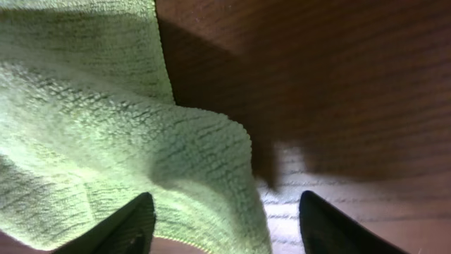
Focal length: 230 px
[request] How far apart are the jaw tips and the green cloth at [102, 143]? Roughly is fine.
[reply] 55 millimetres
